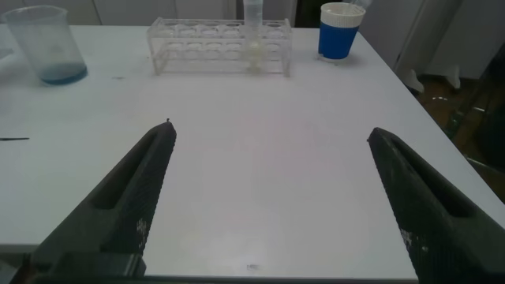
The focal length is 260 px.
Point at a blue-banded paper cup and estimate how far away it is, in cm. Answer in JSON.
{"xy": [339, 24], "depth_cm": 44.2}
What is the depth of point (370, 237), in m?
0.234
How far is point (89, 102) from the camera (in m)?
0.390
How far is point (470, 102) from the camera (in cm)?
95.3
